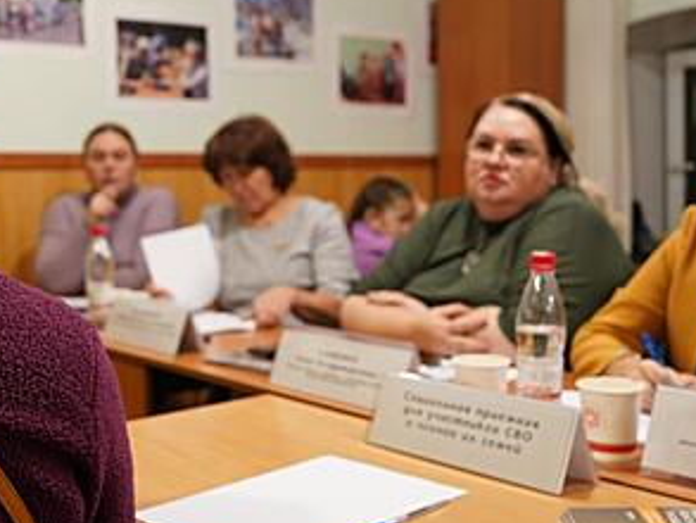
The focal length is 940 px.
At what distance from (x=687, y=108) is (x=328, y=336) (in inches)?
172

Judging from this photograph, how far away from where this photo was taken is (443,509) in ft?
3.91

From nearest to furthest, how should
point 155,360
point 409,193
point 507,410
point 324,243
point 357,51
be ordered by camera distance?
point 507,410 → point 155,360 → point 324,243 → point 409,193 → point 357,51

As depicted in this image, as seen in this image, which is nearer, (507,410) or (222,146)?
(507,410)

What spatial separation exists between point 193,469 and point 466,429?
39 cm

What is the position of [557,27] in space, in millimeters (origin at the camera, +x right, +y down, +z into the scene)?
(1142, -1291, 5316)

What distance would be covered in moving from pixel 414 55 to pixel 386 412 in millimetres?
4065

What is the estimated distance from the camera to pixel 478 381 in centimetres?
152

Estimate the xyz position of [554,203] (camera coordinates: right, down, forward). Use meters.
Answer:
(0.47, -0.13, 2.20)

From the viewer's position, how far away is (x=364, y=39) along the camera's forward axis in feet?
16.3

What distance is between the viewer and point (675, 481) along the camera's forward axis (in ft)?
4.30

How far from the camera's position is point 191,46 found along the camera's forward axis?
13.8 ft

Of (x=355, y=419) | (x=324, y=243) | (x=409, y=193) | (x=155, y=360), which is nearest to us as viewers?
(x=355, y=419)

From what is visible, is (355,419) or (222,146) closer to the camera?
(355,419)

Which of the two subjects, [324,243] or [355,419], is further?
[324,243]

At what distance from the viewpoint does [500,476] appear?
130 cm

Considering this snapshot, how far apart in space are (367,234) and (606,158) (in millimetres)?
2047

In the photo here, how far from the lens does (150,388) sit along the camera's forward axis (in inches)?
89.0

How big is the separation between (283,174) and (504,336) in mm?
1410

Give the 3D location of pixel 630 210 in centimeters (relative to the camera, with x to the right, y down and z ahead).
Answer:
(155, -28, 538)

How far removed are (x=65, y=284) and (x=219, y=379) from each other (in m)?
1.74

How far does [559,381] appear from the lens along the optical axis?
1533 mm

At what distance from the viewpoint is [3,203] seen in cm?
370
